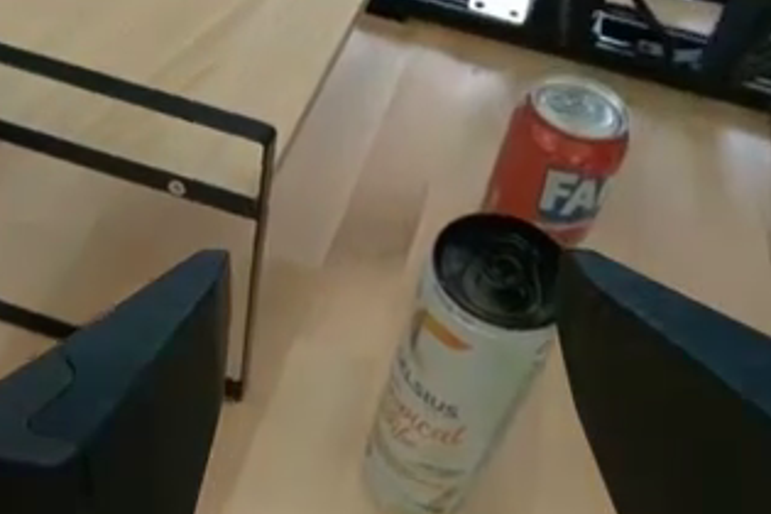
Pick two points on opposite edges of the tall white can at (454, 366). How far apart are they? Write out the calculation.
True size ≈ 5.2 cm
Opposite edges: (397, 348), (527, 390)
Size in pixels = √((527 − 397)² + (390 − 348)²) = 137 px
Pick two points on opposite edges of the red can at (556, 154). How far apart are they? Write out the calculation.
True size ≈ 6.0 cm
Opposite edges: (508, 132), (610, 178)
Size in pixels = √((610 − 508)² + (178 − 132)²) = 112 px
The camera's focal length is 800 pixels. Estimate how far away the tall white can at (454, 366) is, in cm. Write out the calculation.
Depth = focal length × true size / size in pixels = 800 × 5.2 / 137 = 30.4 cm
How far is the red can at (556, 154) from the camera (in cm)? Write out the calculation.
Depth = focal length × true size / size in pixels = 800 × 6.0 / 112 = 42.9 cm
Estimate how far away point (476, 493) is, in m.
0.385
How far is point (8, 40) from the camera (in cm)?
37.2
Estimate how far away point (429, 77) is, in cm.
64.7
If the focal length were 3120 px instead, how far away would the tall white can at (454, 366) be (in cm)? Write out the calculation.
Depth = focal length × true size / size in pixels = 3120 × 5.2 / 137 = 118.4 cm
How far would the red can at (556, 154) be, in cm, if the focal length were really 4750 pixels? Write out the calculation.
Depth = focal length × true size / size in pixels = 4750 × 6.0 / 112 = 254.5 cm
